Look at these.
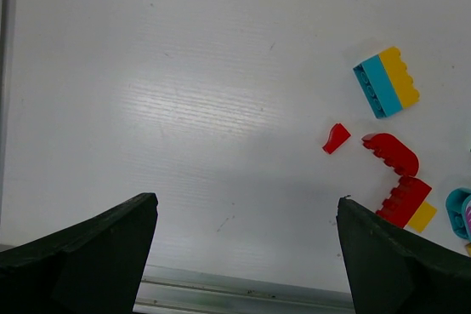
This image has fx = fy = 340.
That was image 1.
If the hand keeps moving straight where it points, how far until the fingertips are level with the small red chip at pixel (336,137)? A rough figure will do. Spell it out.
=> Eighteen centimetres.
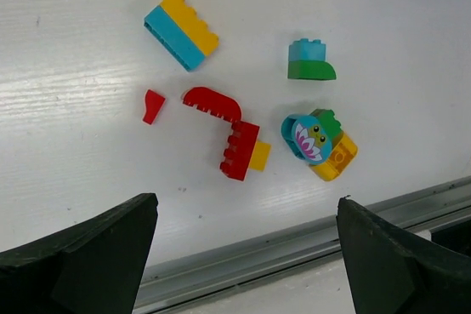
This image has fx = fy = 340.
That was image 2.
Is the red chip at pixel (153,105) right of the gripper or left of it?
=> Left.
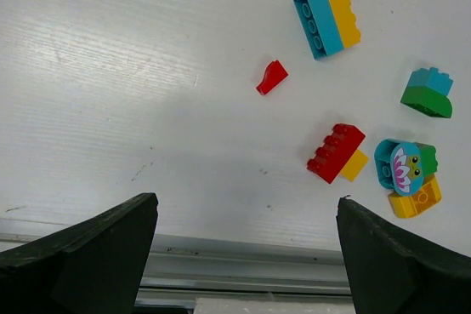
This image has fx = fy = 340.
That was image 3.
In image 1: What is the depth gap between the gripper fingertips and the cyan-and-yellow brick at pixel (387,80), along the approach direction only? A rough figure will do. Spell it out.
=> Twenty-one centimetres.
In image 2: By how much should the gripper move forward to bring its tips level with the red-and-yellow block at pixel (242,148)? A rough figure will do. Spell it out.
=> Sixteen centimetres.
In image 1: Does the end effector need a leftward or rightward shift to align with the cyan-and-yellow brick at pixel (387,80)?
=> Right.
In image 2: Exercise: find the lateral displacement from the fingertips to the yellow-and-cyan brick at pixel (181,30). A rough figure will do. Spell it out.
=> Seven centimetres to the left.
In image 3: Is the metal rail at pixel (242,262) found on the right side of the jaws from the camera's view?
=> No.
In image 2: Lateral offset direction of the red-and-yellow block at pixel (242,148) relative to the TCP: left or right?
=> Left.
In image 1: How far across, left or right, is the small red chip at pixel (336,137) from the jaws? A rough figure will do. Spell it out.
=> Nine centimetres to the right.
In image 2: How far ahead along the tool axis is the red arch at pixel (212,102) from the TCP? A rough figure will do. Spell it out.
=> Nineteen centimetres.
